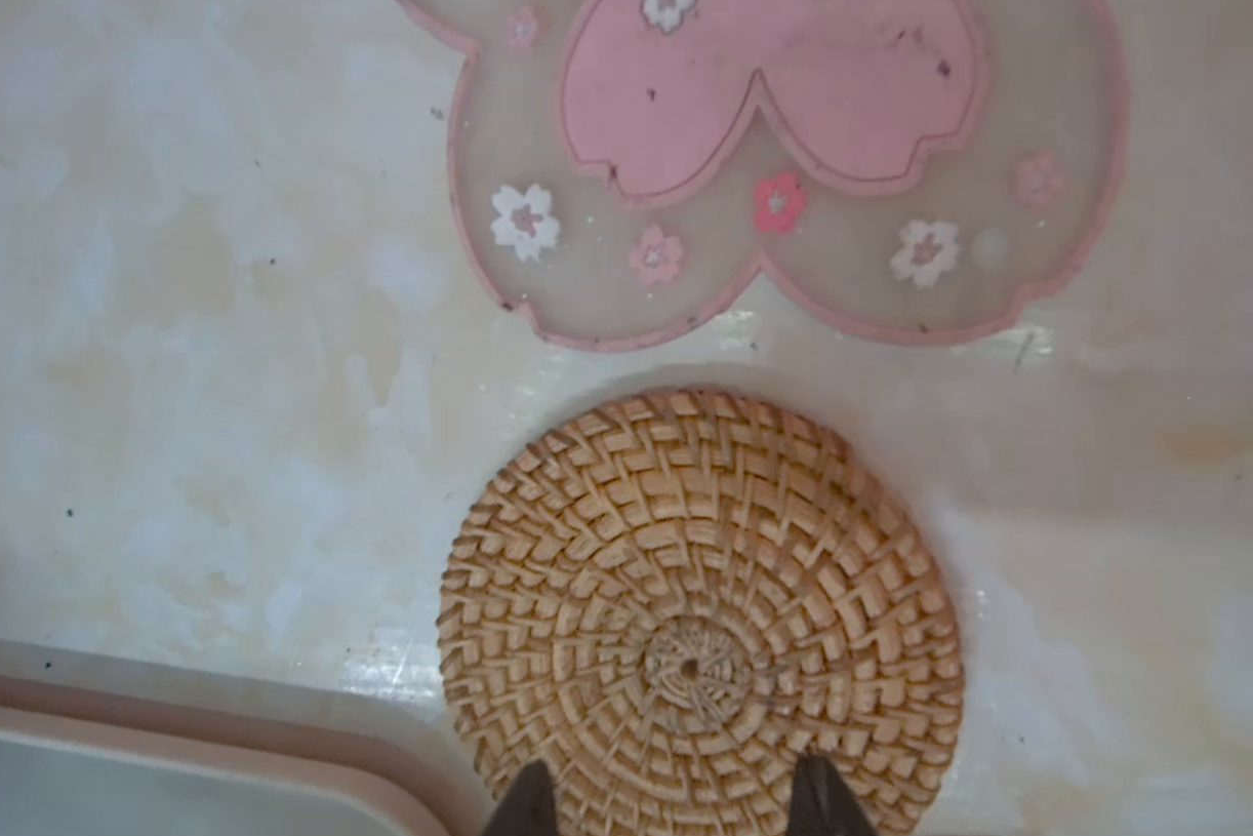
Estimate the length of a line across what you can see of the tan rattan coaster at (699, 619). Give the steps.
Real size ≈ 10.7 cm
Edge pixels: (487, 781), (911, 522)
Size in pixels = √((911 - 487)² + (781 - 522)²) = 497 px
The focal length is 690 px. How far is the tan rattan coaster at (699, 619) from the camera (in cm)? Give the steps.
Depth = focal length · real size / size in pixels = 690 · 10.7 / 497 = 14.9 cm
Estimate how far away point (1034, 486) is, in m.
0.128
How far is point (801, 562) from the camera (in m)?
0.135
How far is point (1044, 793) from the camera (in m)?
0.139
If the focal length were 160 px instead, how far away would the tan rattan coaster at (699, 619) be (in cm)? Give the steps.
Depth = focal length · real size / size in pixels = 160 · 10.7 / 497 = 3.4 cm
